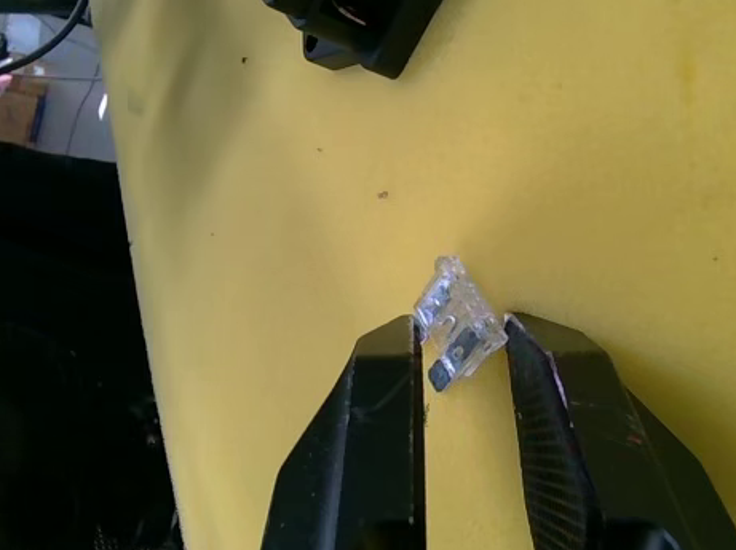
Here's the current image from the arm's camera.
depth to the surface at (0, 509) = 10.3 inches
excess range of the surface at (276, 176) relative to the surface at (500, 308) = 2.9 inches
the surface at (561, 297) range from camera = 3.8 inches
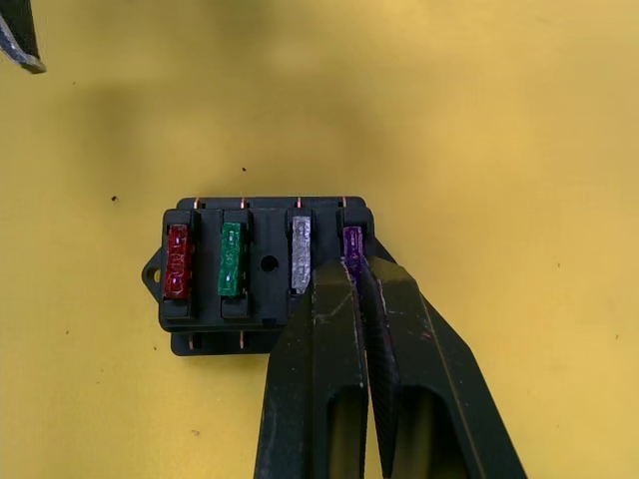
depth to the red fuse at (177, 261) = 4.6 inches
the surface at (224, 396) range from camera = 5.2 inches
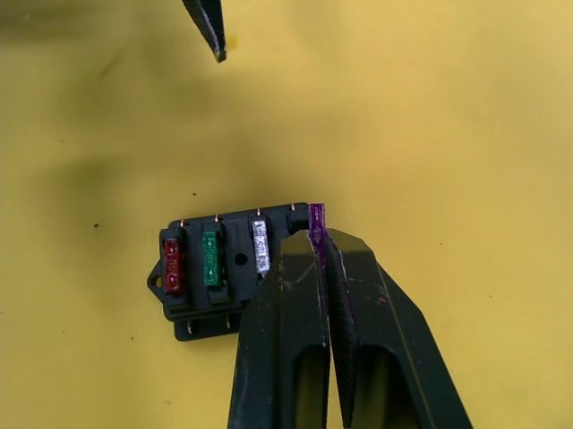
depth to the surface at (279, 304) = 2.6 inches
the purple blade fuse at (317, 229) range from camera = 3.8 inches
